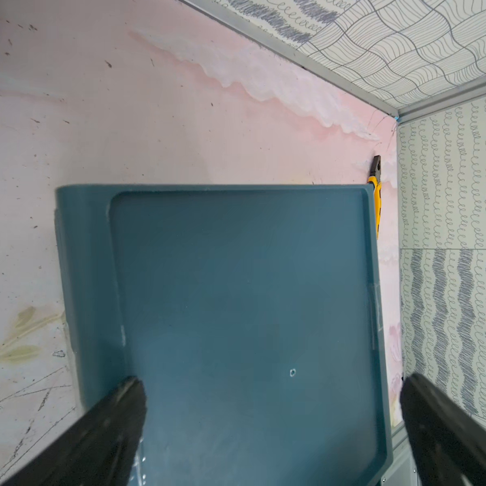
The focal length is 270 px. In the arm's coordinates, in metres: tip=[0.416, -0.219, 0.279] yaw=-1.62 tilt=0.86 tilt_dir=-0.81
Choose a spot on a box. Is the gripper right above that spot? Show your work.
Box: pixel (240, 273)
Where the gripper would land: (222, 362)
Error right in the image ≈ 0.007 m
Error up in the image ≈ 0.037 m
Image right, in the arm's axes = (cos(yaw), sin(yaw)) = (cos(-1.62), sin(-1.62)) = (-0.049, -0.999)
Image up, in the arm's axes = (-sin(yaw), cos(yaw)) = (0.999, -0.049)
Move = error right × image right + error up × image up = 0.007 × (-0.049, -0.999) + 0.037 × (0.999, -0.049) = (0.037, -0.009) m
Target = tip + move = (0.416, -0.219) + (0.037, -0.009) = (0.453, -0.228) m
Distance to move = √(0.037² + (-0.009)²) = 0.038 m
Lined up (within 0.02 m)? 0.038 ≥ 0.02, so no
